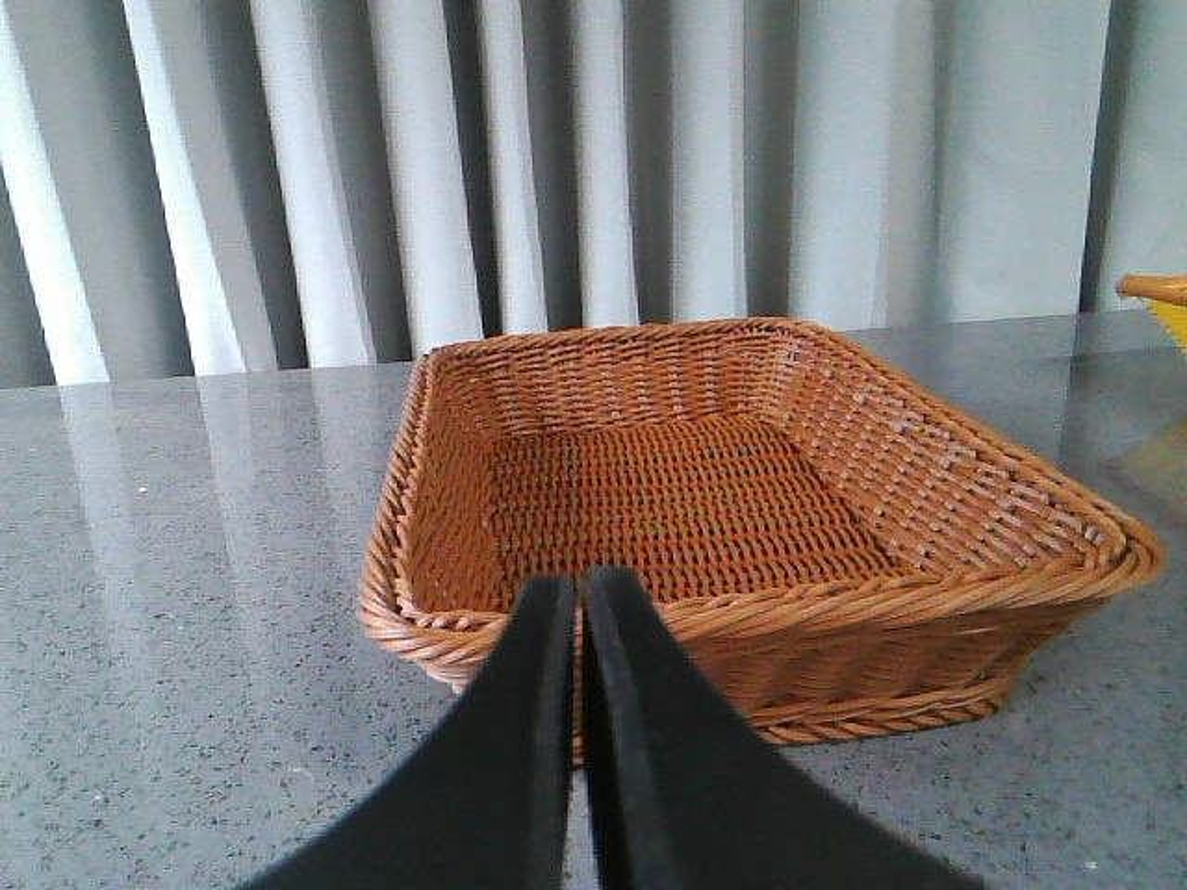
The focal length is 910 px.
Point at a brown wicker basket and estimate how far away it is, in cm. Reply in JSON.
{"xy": [846, 547], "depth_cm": 39.2}
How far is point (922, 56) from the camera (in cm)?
71.4
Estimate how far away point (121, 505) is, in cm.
51.0
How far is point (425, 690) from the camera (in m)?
0.33
